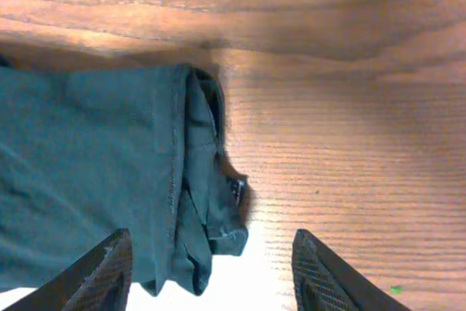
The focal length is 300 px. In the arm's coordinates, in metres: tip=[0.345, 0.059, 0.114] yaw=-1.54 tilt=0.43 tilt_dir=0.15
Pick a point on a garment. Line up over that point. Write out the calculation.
Garment: pixel (68, 156)
Spot straight below the gripper: (221, 195)
Gap right in the picture: about -0.092 m
Gap up in the picture: about 0.025 m
Picture right, in the arm's axes = (cos(yaw), sin(yaw)) = (cos(-1.54), sin(-1.54)) = (0.031, -1.000)
Picture up, in the arm's axes = (-sin(yaw), cos(yaw)) = (1.000, 0.031)
Move = gap right * picture right + gap up * picture up = -0.092 * (0.031, -1.000) + 0.025 * (1.000, 0.031) = (0.022, 0.093) m
Target = tip + move = (0.345, 0.059) + (0.022, 0.093) = (0.367, 0.152) m
Length of the move = sqrt(0.022^2 + 0.093^2) = 0.096 m
Already lined up (within 0.02 m)? 0.096 >= 0.02, so no
